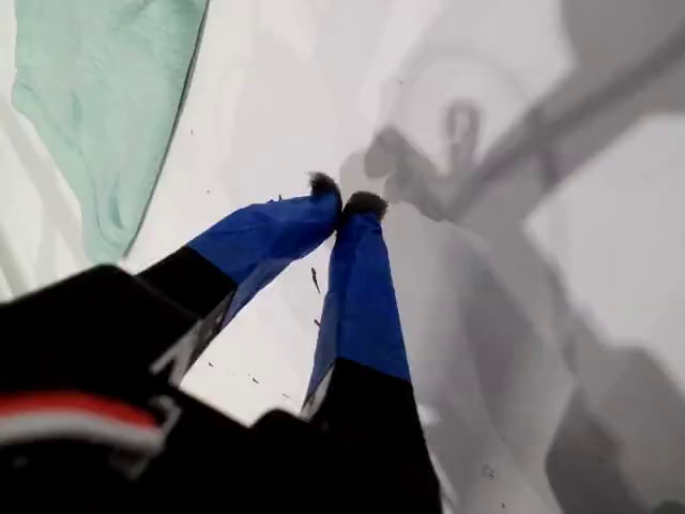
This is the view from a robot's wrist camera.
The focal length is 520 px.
How far away does the surface at (552, 213) sit from the point where this was shot in mm?
The depth at the surface at (552, 213) is 144 millimeters.
Say which is nearer to the lens: the surface at (566, 56) or the surface at (238, 153).
Between the surface at (566, 56) and the surface at (238, 153), the one closer to the camera is the surface at (566, 56).
Given the surface at (471, 129) and the surface at (326, 60), return the one closer to the camera.
Comparing the surface at (471, 129) and the surface at (326, 60), the smaller distance from the camera belongs to the surface at (471, 129).
Who's farther from the camera here, the surface at (538, 180) or the surface at (411, 172)?
Looking at the surface at (538, 180) and the surface at (411, 172), the one further back is the surface at (411, 172).
What is the Euclidean distance between the surface at (326, 60) and the surface at (566, 56) in mm?
distance from the surface at (326, 60) to the surface at (566, 56) is roughly 80 millimeters
